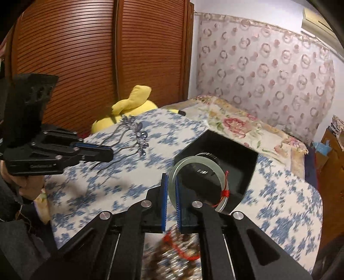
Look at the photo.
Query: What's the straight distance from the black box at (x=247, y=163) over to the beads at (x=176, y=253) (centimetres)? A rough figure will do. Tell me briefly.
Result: The 3D distance between the black box at (x=247, y=163) and the beads at (x=176, y=253) comes to 22 centimetres.
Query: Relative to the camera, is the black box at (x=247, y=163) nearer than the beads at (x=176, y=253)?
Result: No.
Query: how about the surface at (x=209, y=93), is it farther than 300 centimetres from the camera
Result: No.
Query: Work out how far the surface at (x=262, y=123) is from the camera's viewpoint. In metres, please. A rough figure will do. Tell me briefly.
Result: The estimated depth of the surface at (x=262, y=123) from the camera is 1.08 metres.
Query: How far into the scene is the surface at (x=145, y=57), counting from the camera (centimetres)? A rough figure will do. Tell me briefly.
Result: From where the picture was taken, the surface at (x=145, y=57) is about 82 centimetres away.
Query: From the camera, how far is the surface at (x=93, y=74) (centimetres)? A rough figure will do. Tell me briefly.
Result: Relative to the camera, the surface at (x=93, y=74) sits at a depth of 64 centimetres.
